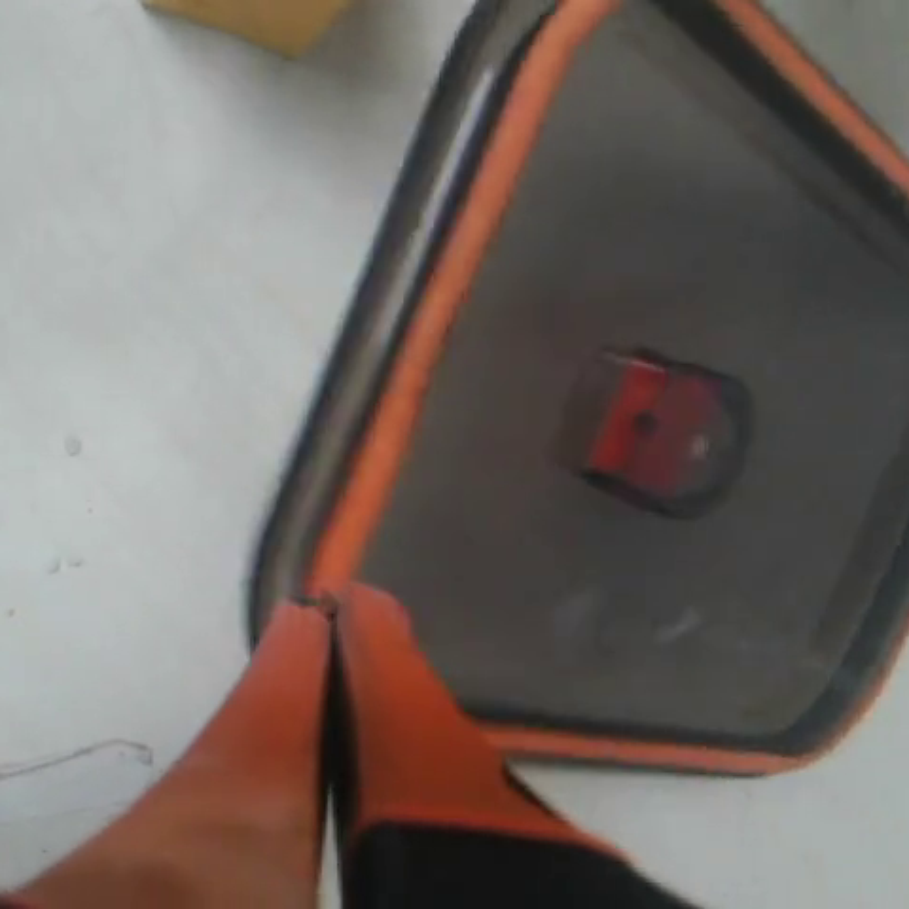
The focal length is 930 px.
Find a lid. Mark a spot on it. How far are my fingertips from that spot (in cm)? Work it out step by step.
Where the fingertips would meet: pixel (335, 664), depth ≈ 12.0 cm
Lid: pixel (493, 379), depth ≈ 21.8 cm
Ahead = object depth - fingertip depth = 21.8 - 12.0 = 9.8 cm
Right of the fingertips ≈ 3.6 cm
Down from the fingertips ≈ -4.0 cm
Total distance = √(ahead² + right² + down²) = √(9.8² + 3.6² + (-4.0)²) = 11.2 cm
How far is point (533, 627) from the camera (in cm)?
25.0
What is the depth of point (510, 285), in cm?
21.1
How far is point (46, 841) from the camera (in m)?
0.230
